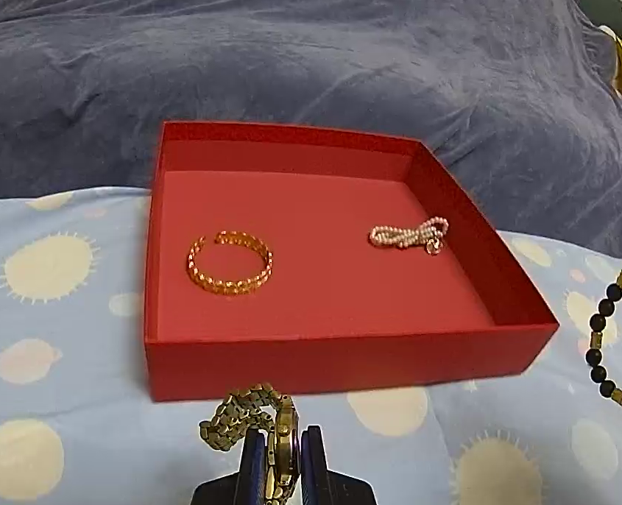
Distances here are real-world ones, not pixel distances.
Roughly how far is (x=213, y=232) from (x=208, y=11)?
2.664 feet

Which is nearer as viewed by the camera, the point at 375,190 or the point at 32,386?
the point at 32,386

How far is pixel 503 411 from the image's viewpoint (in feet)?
0.838

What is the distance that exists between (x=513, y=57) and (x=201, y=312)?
1170 mm

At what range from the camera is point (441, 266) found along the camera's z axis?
35.4 centimetres

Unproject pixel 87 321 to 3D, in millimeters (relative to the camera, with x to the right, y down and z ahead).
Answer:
(-132, 37, 244)

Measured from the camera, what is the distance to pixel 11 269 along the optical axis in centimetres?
26.0

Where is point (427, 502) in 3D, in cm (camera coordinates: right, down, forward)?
(6.1, 12.4, 20.1)

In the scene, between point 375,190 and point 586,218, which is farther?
point 586,218

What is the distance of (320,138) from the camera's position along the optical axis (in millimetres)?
407

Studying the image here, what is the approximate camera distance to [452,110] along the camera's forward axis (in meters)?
0.810

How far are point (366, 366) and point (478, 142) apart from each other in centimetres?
72.2

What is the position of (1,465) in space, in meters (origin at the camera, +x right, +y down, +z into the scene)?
(-0.148, 0.096, 0.163)

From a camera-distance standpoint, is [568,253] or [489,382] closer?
[489,382]

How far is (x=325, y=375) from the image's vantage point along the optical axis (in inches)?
9.03

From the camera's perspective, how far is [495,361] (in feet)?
0.854

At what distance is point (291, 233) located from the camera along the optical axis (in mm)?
348

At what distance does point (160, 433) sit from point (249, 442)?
12.0 cm

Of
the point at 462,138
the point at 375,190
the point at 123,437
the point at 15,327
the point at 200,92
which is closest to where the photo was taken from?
the point at 123,437

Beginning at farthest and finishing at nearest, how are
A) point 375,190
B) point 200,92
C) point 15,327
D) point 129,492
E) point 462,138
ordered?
point 462,138 > point 200,92 > point 375,190 > point 15,327 > point 129,492

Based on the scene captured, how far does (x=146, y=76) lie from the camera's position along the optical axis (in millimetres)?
678

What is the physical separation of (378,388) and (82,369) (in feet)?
0.546

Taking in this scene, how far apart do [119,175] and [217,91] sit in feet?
0.718
